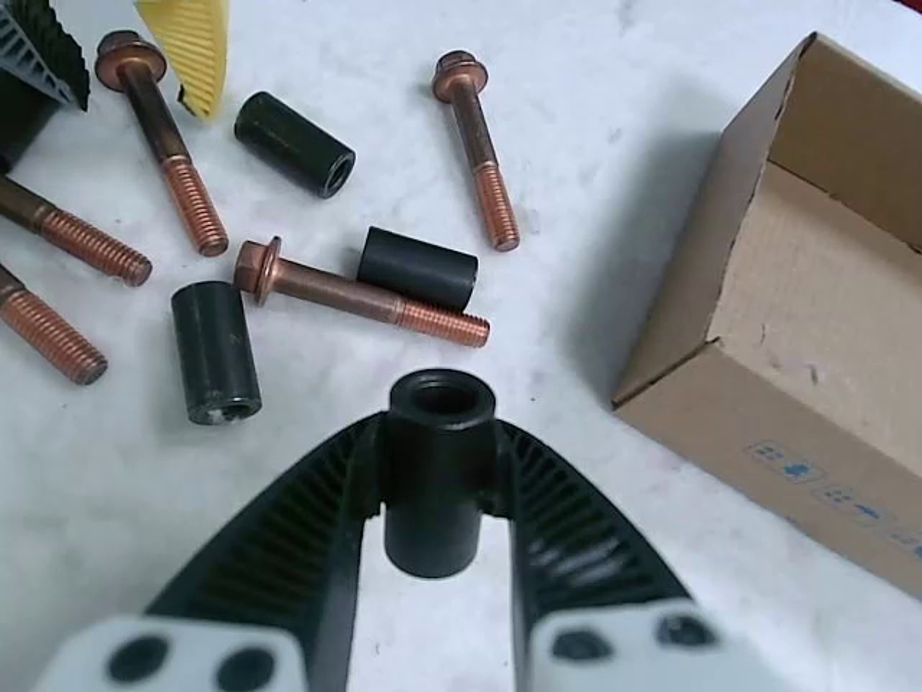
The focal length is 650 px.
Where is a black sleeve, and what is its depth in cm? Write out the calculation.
Position in the image: (434, 498)
Edge pixels: (440, 369), (440, 578)
Span in the image = 578 - 369 = 209 px
Physical span: about 4.2 cm
Distance from the camera = focal length * physical span / span in the image = 650 * 4.2 / 209 = 13.1 cm
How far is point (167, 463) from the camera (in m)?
0.16
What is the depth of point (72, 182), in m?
0.18
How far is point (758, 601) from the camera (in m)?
0.18
